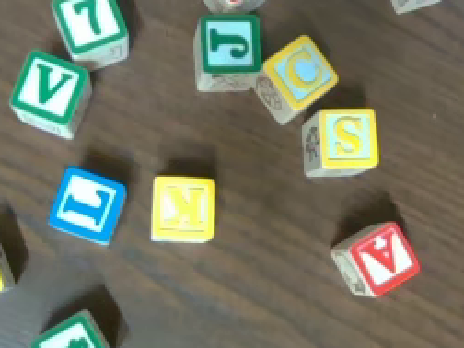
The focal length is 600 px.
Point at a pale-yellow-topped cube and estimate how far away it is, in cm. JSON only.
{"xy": [183, 196], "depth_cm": 29.3}
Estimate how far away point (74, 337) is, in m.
0.28
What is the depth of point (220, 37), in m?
0.30
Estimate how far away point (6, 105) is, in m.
0.32
